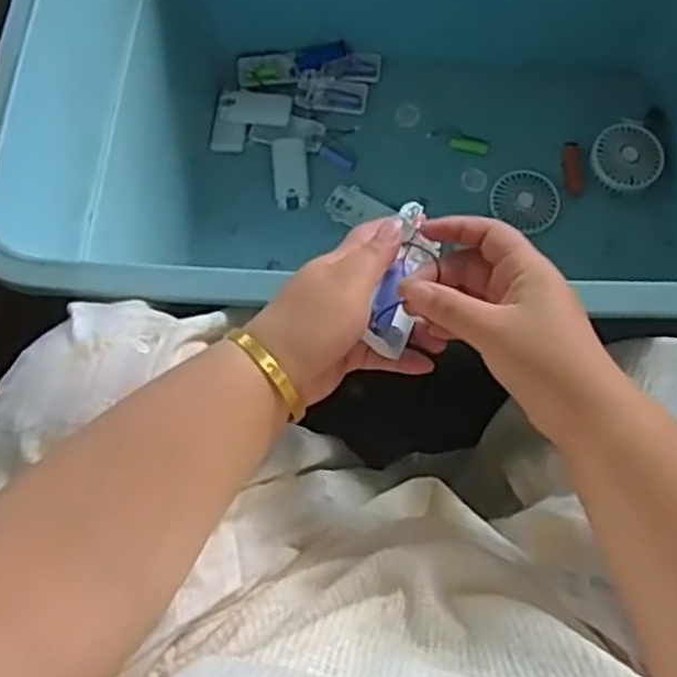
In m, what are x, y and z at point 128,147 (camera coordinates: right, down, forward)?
(-0.203, -0.187, 0.745)

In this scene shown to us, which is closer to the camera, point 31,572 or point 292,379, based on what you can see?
point 31,572

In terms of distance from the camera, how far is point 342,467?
583 mm

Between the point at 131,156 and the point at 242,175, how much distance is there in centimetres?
22.8

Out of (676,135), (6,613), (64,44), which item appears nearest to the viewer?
(6,613)

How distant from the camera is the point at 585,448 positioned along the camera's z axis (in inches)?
15.01

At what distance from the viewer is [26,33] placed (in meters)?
0.59

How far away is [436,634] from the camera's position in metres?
0.42

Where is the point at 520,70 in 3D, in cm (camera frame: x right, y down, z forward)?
(24.4, -35.9, 96.7)

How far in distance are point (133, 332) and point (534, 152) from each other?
2.045 ft

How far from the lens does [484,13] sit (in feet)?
3.06

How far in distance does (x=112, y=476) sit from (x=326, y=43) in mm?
752

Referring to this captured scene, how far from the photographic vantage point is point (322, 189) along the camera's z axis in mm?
951

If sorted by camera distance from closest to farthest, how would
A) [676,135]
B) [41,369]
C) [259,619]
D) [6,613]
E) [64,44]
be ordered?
1. [6,613]
2. [259,619]
3. [41,369]
4. [64,44]
5. [676,135]

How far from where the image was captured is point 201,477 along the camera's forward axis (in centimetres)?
39.2

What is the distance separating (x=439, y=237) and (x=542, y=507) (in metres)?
0.19

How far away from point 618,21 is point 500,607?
0.73 metres

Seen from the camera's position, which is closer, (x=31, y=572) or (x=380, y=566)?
(x=31, y=572)

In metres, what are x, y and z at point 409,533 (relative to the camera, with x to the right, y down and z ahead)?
(0.044, 0.114, 0.478)

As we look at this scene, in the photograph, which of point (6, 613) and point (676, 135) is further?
point (676, 135)

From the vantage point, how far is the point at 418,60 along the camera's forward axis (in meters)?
0.99

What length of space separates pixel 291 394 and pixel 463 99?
65.0cm

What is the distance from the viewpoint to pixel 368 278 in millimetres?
437
